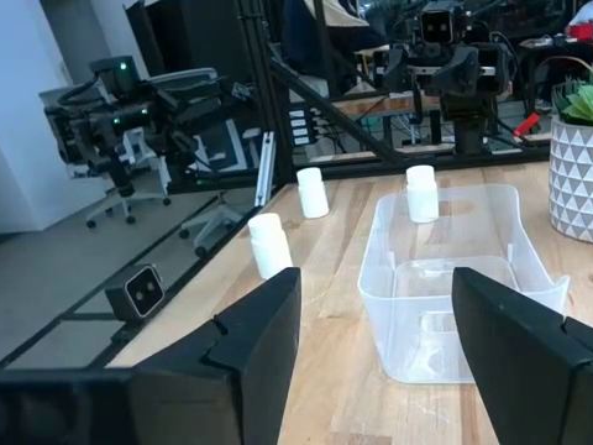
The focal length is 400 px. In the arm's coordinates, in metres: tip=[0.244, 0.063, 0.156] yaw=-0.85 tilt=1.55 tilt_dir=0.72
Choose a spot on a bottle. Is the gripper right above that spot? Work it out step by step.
Bottle: at (268, 236)
Where the gripper would land: below the image
Gap right in the image ≈ -0.122 m
Gap up in the image ≈ 0.316 m
Image right, in the arm's axes = (cos(yaw), sin(yaw)) = (cos(-0.85), sin(-0.85)) = (0.660, -0.751)
Image up, in the arm's axes = (-sin(yaw), cos(yaw)) = (0.751, 0.660)
Move = gap right · image right + gap up · image up = -0.122 · (0.660, -0.751) + 0.316 · (0.751, 0.660) = (0.157, 0.300) m
Target = tip + move = (0.244, 0.063) + (0.157, 0.300) = (0.401, 0.363) m
Distance to move = √(0.157² + 0.300²) = 0.339 m
Lined up (within 0.02 m)? 0.339 ≥ 0.02, so no
